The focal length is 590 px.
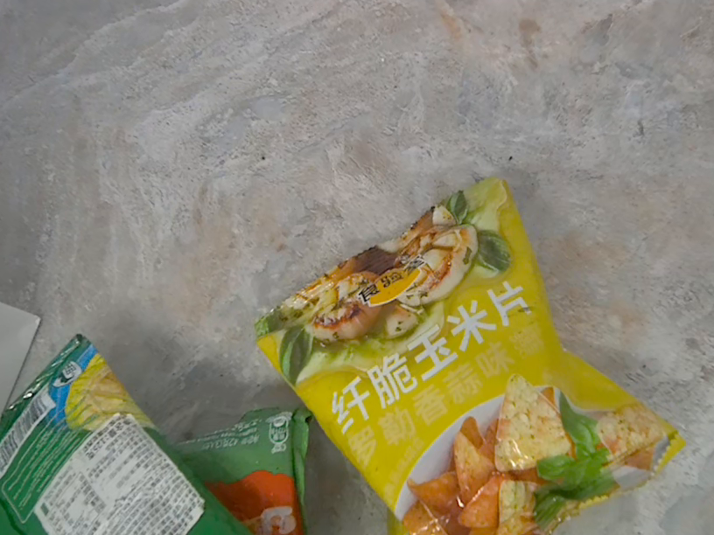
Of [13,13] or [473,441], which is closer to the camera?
[473,441]

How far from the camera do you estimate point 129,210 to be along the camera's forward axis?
1.097 feet

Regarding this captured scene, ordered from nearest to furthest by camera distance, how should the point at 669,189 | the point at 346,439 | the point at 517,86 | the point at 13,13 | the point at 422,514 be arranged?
the point at 422,514 < the point at 346,439 < the point at 669,189 < the point at 517,86 < the point at 13,13

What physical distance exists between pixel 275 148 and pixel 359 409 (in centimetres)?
15.1

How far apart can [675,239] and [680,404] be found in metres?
0.072

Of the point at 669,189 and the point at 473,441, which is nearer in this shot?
the point at 473,441

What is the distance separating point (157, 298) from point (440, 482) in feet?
0.575

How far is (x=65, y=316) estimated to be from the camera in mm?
324

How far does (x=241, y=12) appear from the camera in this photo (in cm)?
35.7

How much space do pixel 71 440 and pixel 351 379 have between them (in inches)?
4.47

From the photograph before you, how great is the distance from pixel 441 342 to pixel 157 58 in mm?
242

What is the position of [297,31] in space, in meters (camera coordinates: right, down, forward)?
(-0.032, -0.126, 0.343)

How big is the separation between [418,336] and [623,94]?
162 millimetres

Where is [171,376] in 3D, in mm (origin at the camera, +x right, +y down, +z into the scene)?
(-87, 49, 301)

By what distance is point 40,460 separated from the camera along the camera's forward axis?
0.840 feet

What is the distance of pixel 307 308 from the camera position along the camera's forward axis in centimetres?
26.8

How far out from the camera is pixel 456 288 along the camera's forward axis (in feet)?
0.778

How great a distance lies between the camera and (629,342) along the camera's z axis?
0.250 metres

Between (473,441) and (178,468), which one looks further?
(178,468)

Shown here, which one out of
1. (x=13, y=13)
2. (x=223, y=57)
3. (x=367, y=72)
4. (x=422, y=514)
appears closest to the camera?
(x=422, y=514)

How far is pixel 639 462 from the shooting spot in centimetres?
21.0

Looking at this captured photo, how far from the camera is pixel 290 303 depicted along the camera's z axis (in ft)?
0.906

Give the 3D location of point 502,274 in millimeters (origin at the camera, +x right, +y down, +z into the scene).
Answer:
(61, 3, 237)
